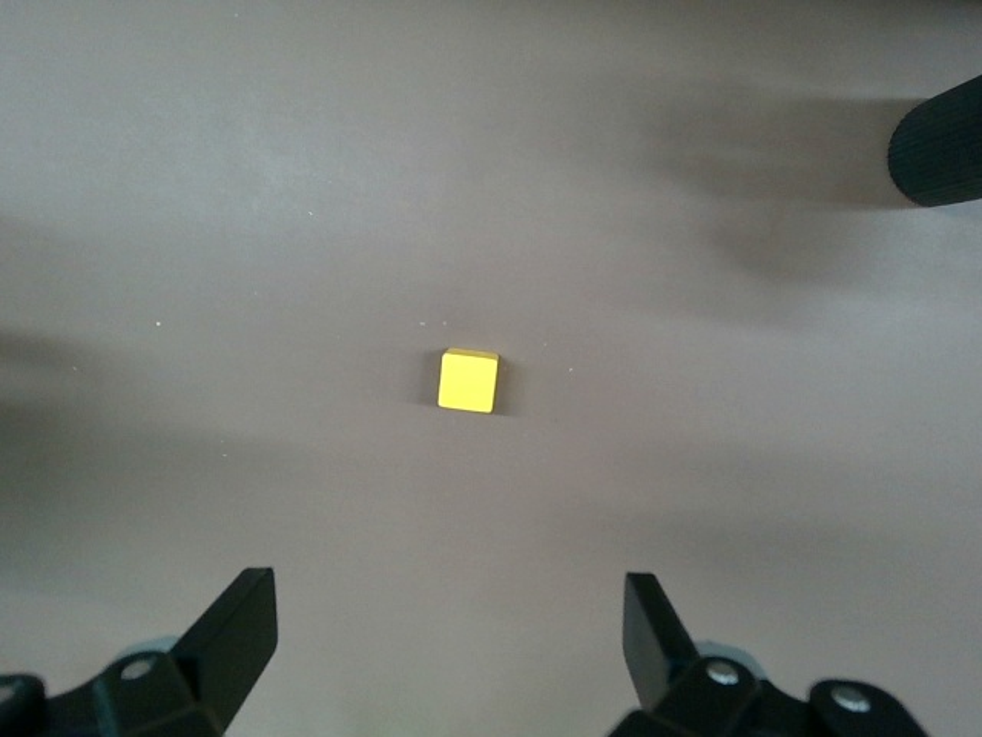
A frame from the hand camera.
* **true width of the yellow block at (468, 372):** 0.049 m
* **sensor-to-yellow block at (468, 372) distance:** 0.539 m
